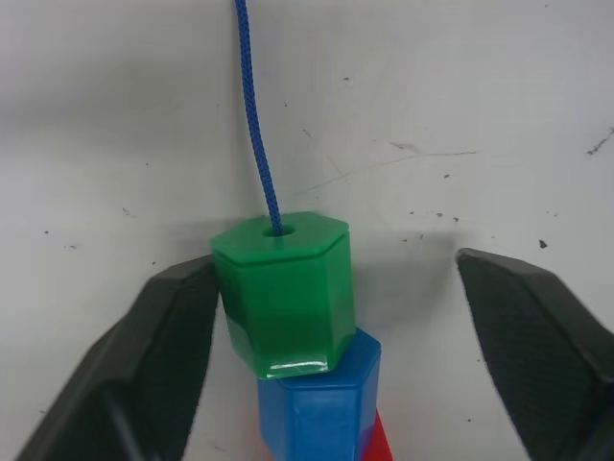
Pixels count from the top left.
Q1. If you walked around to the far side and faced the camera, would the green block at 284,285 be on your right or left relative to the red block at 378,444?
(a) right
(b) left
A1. a

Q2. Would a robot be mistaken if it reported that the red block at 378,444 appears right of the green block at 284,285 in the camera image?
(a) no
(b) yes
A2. a

